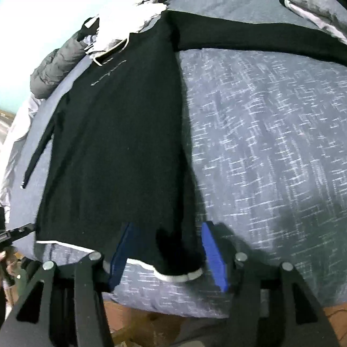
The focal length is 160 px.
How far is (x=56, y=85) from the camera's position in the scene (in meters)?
0.795

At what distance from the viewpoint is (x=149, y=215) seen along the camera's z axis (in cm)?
15.8

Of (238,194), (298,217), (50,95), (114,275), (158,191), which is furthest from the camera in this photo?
(50,95)

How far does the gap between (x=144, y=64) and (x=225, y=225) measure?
0.998 ft

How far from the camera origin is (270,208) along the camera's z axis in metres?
0.108

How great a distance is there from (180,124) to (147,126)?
1.73 inches

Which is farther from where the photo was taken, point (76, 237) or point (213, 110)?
point (76, 237)

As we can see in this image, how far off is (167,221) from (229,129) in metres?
0.107

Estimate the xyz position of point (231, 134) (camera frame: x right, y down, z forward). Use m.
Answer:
(0.057, -0.038, 0.149)

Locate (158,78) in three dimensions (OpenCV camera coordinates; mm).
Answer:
(-22, -152, 230)

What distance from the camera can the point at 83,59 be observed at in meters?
0.673

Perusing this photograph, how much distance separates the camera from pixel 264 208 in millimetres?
110

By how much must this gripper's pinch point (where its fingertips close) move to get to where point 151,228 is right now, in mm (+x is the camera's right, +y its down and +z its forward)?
(-17, 8, 23)

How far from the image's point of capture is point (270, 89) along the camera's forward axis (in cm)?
14.1

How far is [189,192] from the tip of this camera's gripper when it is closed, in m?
0.041

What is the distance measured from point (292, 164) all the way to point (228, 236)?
0.080 m

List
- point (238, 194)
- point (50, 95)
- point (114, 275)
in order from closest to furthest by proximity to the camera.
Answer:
point (114, 275) → point (238, 194) → point (50, 95)

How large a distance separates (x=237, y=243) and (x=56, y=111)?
64.3 centimetres

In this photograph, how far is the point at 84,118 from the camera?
1.060 ft

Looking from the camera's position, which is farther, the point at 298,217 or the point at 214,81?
the point at 214,81

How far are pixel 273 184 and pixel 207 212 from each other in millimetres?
62

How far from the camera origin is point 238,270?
6.4cm

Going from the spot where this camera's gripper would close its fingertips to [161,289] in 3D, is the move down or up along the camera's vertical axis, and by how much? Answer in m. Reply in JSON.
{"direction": "down", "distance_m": 0.068}

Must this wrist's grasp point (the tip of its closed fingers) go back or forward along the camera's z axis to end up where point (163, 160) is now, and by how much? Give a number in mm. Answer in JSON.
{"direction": "forward", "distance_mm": 46}

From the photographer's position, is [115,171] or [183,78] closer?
[115,171]

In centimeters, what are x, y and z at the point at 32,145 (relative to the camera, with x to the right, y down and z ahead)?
(-76.3, -16.7, 63.7)

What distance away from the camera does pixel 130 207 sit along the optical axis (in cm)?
17.5
